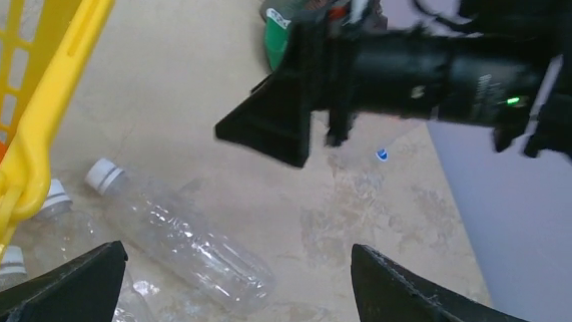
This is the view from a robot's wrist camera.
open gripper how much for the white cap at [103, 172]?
Around 1.1 inches
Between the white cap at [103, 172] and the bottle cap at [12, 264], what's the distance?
Around 4.3 inches
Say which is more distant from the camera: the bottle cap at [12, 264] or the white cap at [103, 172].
The white cap
